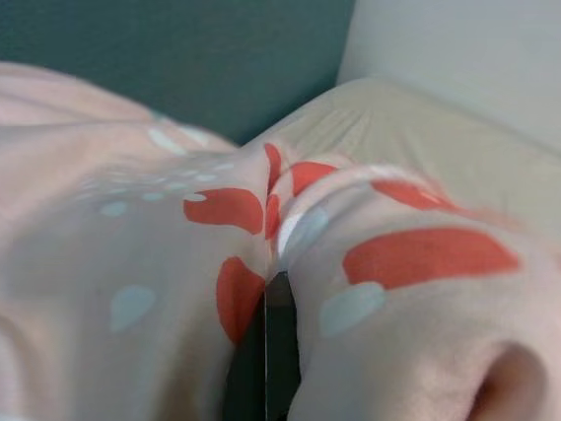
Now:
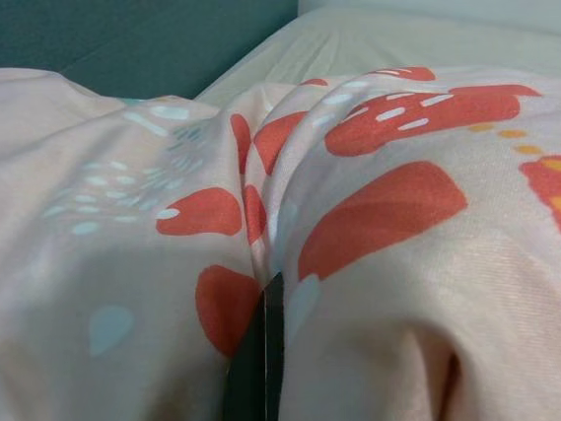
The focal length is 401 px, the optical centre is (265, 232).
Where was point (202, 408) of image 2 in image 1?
moved
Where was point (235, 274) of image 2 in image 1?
moved
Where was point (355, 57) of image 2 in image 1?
[378, 145]
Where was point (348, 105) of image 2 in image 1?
hidden
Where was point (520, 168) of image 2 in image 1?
out of view
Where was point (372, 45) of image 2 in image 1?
[397, 133]
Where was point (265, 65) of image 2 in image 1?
[293, 139]
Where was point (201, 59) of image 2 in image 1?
[236, 126]
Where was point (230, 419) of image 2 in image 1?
on the gripper
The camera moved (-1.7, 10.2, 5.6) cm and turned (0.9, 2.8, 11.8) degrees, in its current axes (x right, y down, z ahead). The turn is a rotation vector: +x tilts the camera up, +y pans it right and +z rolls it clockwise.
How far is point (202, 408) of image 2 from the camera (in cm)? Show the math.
Match in image 1: it moved, so can't triangulate
Estimated depth ≈ 7.5 cm
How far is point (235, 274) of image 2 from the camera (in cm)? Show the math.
Match in image 1: it moved, so can't triangulate
Estimated depth ≈ 9.5 cm
